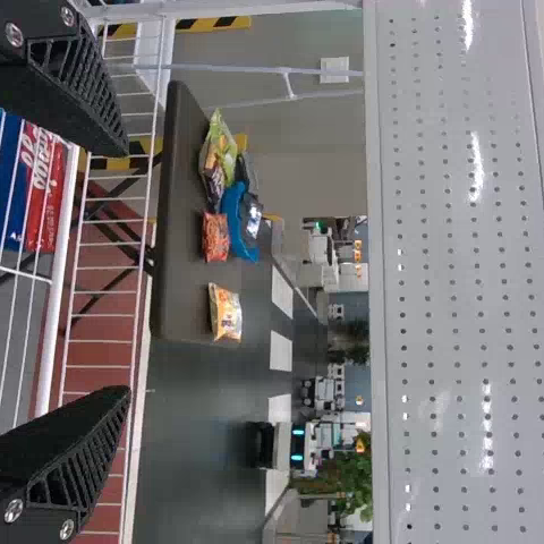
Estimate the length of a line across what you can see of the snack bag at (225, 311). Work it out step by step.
True size ≈ 16.4 cm
Opposite edges: (224, 289), (228, 337)
Size in pixels = sqrt((228 - 224)^2 + (337 - 289)^2) = 48 px
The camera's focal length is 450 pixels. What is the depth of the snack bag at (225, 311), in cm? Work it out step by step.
Depth = focal length * true size / size in pixels = 450 * 16.4 / 48 = 153.7 cm
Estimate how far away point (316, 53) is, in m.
1.888
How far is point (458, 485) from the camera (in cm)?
40.0
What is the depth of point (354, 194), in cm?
215.0
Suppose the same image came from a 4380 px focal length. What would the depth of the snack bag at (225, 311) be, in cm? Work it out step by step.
Depth = focal length * true size / size in pixels = 4380 * 16.4 / 48 = 1496.5 cm
